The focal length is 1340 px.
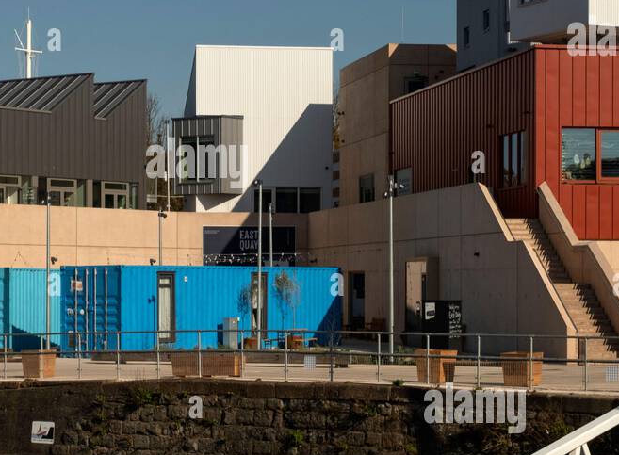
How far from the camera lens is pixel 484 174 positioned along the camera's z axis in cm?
3885

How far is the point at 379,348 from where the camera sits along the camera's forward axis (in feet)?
81.4

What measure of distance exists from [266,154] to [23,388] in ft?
116

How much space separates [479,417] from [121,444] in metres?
7.24

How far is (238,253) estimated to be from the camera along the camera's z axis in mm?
55473

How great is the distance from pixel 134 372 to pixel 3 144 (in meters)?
25.1

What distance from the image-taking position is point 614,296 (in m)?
31.0

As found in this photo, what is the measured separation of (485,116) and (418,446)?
55.9 ft

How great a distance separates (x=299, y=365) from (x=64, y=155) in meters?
27.0

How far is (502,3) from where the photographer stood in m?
50.0

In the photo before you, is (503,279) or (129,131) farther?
(129,131)

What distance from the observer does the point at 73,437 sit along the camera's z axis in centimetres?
2655

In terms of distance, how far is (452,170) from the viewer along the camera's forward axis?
137ft

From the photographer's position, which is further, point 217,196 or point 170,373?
point 217,196

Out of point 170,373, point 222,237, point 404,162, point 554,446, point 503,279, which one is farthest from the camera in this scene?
point 222,237

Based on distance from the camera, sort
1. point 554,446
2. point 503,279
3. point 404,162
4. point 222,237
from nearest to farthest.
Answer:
point 554,446, point 503,279, point 404,162, point 222,237

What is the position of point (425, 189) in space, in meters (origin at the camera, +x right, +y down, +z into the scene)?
(3.81, -1.25, 44.68)

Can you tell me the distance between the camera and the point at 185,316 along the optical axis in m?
36.9

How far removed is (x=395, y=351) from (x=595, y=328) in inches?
208

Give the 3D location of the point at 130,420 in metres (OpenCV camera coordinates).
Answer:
(-3.51, 3.79, 26.14)

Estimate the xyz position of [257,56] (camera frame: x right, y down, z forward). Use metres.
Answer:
(-2.44, -8.10, 63.22)

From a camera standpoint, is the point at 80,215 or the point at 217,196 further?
the point at 217,196

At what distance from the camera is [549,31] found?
41580mm
